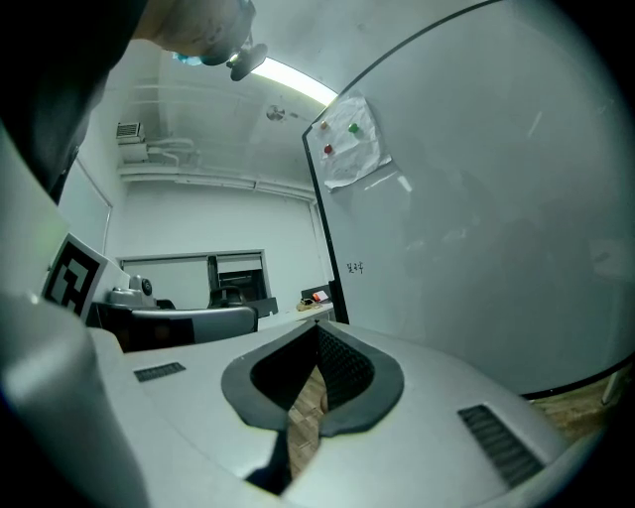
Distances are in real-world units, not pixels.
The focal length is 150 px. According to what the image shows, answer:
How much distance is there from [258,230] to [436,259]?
251.7cm

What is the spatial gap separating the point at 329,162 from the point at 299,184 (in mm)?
2516

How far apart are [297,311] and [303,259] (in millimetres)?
945

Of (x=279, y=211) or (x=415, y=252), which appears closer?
(x=415, y=252)

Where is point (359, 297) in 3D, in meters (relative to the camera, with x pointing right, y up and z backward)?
(0.106, -0.119, -0.365)

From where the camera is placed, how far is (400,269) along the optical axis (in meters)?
0.287

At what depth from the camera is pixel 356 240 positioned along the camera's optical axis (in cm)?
36.6

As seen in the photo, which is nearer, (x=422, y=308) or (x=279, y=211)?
(x=422, y=308)

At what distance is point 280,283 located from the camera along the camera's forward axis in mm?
2374

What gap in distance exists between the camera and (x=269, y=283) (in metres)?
2.284

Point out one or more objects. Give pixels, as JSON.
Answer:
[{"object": "whiteboard", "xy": [476, 199]}]

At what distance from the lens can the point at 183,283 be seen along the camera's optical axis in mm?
1664

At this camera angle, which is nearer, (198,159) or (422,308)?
(422,308)

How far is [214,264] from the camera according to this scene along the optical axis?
1.987 metres

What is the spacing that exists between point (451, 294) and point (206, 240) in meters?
2.563

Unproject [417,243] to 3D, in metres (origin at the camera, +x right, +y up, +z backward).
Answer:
(0.191, 0.013, -0.259)

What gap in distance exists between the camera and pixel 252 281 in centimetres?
230.5

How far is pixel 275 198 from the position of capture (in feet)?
8.872
